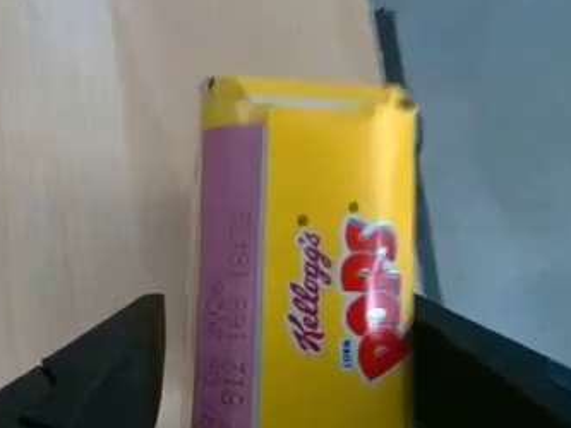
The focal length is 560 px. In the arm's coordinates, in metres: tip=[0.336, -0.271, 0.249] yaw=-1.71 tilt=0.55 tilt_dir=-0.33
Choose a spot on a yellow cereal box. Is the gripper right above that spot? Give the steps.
Yellow cereal box: pixel (307, 177)
Spot straight below the gripper: (286, 313)
Error right in the image ~ -0.003 m
Error up in the image ~ 0.021 m
Image right, in the arm's axes = (cos(yaw), sin(yaw)) = (cos(-1.71), sin(-1.71)) = (-0.139, -0.990)
Image up, in the arm's axes = (-sin(yaw), cos(yaw)) = (0.990, -0.139)
Move = error right * image right + error up * image up = -0.003 * (-0.139, -0.990) + 0.021 * (0.990, -0.139) = (0.021, 0.000) m
Target = tip + move = (0.336, -0.271) + (0.021, 0.000) = (0.357, -0.271) m
Distance to move = sqrt(0.021**2 + 0.000**2) = 0.021 m
Lined up (within 0.02 m)? 0.021 >= 0.02, so no
